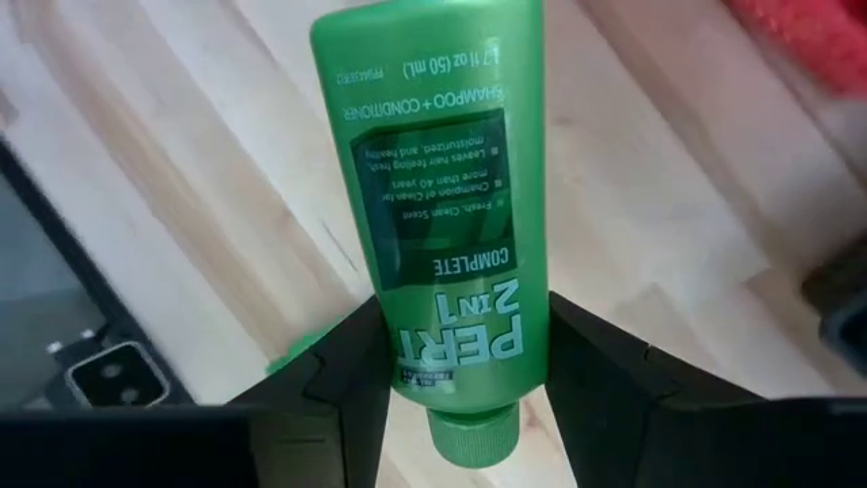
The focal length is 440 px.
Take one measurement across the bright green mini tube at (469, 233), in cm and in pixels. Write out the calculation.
Actual span ≈ 3.5 cm
Edge pixels: (359, 236), (545, 231)
Span in the image = √((545 − 359)² + (236 − 231)²) = 186 px
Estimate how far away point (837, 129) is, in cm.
18.1
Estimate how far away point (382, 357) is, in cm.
8.4
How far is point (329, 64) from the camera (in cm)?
6.9
